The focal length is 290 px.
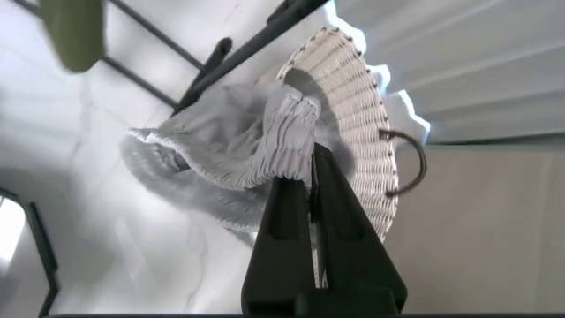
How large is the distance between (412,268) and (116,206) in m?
0.991

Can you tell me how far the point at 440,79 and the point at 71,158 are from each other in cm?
122.7

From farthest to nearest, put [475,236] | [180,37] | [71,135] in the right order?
[475,236] → [180,37] → [71,135]

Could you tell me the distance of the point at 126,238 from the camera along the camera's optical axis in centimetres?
72.3

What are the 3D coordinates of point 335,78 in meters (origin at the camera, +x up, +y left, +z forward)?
(0.183, -0.123, 0.650)

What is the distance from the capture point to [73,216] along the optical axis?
0.665m

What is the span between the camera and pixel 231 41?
868 millimetres

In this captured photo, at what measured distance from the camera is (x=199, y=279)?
0.819 meters

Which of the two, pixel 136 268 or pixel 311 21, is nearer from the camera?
pixel 136 268

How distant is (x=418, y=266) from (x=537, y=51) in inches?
30.67

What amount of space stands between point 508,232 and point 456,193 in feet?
0.700

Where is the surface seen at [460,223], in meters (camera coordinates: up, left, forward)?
(-0.230, -0.639, 1.007)

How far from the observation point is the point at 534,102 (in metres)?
0.993

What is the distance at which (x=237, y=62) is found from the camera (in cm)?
56.4

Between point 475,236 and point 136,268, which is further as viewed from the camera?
point 475,236

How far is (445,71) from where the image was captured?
3.470 ft

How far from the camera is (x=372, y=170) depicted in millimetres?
663

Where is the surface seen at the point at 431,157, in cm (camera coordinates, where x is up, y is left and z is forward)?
(0.4, -64.7, 122.2)

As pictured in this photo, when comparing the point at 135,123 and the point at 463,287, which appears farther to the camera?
the point at 463,287

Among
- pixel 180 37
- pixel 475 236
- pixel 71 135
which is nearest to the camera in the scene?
pixel 71 135

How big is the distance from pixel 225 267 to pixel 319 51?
2.177 feet

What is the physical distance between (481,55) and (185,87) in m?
0.955

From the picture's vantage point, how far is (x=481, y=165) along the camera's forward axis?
1.064 m
